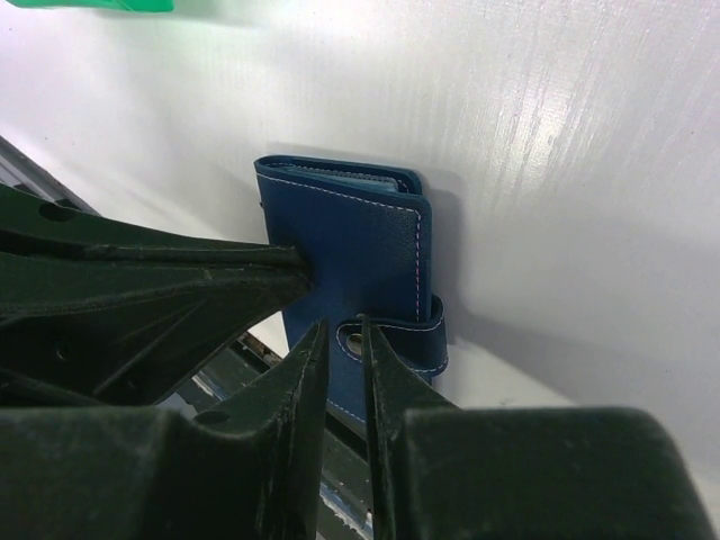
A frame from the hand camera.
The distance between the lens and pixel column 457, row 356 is 0.155 m.
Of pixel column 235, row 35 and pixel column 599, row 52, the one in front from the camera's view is pixel column 599, row 52.
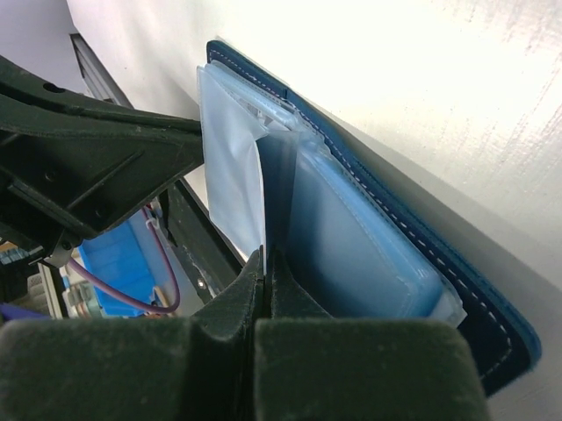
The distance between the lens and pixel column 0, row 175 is 0.152 m.
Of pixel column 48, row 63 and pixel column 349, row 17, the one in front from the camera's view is pixel column 349, row 17.
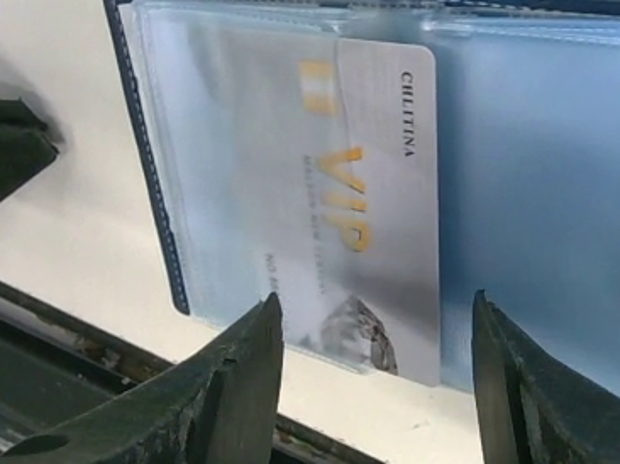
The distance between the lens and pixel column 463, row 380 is 0.177 m.
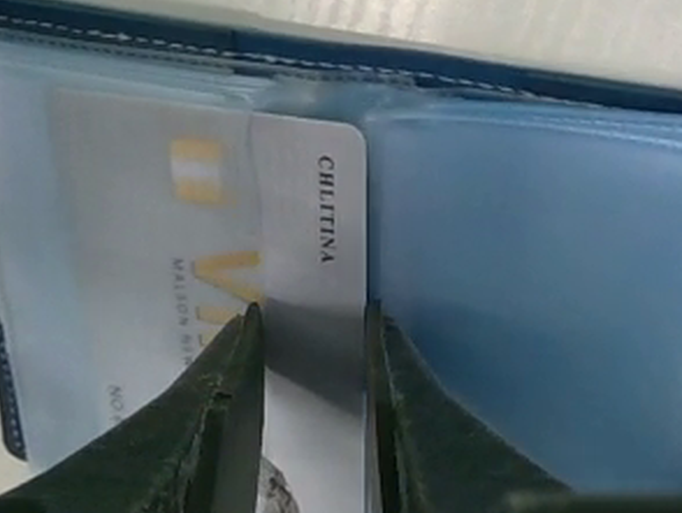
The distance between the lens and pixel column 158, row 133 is 0.146 m.
